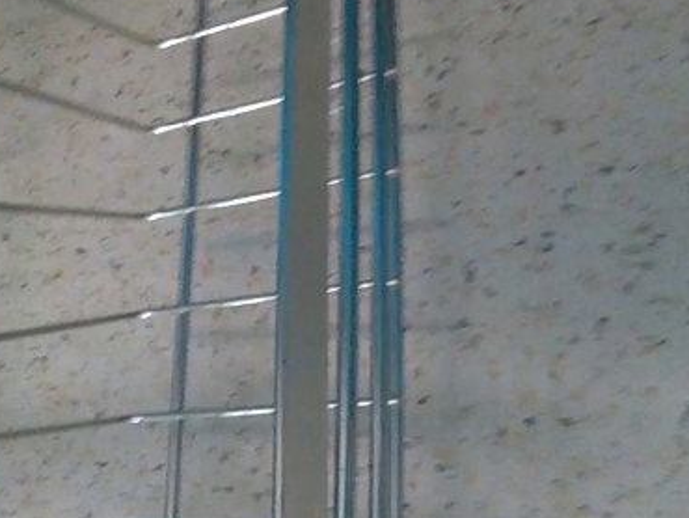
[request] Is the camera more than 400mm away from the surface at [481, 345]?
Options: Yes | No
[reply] No
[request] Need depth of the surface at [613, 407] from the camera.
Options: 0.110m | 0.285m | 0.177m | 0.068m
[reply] 0.177m
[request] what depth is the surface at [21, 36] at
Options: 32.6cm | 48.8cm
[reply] 32.6cm
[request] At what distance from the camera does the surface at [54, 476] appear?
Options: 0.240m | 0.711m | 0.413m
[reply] 0.240m
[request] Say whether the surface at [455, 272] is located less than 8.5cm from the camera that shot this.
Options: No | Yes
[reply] No
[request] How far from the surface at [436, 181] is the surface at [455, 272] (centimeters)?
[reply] 2.8cm.
